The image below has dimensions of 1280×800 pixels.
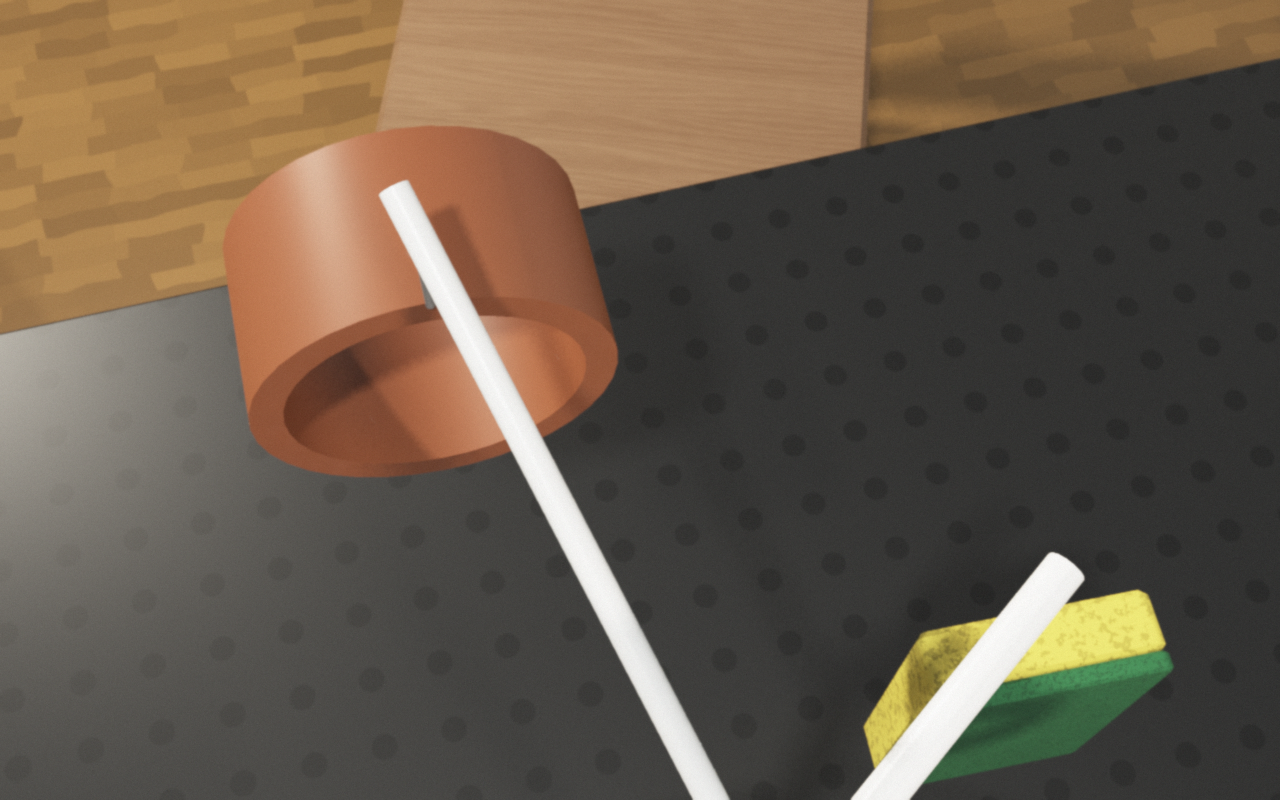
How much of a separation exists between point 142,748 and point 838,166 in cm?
44.6

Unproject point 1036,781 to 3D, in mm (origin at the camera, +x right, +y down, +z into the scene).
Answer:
(174, 167, 676)

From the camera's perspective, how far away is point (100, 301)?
5.974 ft

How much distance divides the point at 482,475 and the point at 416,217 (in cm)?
43.0

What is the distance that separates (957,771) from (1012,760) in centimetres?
2.0

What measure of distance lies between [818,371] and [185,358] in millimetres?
312

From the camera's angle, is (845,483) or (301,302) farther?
(845,483)

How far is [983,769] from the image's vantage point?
0.54m

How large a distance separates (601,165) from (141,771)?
808mm

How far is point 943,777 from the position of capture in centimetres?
53.3

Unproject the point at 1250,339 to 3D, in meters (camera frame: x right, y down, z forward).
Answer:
(0.306, -0.030, 0.773)

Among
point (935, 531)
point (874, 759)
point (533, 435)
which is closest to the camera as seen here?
point (533, 435)

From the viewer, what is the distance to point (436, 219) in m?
0.35

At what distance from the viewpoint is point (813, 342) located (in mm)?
768

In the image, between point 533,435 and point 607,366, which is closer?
point 533,435

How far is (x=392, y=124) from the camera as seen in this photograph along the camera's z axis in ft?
4.53

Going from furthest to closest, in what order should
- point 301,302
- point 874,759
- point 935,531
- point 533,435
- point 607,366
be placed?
point 935,531 → point 874,759 → point 607,366 → point 301,302 → point 533,435

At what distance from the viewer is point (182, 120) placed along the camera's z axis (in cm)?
193.4

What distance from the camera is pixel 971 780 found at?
2.217ft

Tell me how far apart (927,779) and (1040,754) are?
40mm

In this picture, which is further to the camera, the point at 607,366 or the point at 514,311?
the point at 607,366

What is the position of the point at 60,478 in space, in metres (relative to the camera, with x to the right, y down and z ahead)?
(-0.274, 0.037, 0.730)

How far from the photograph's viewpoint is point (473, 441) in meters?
0.42
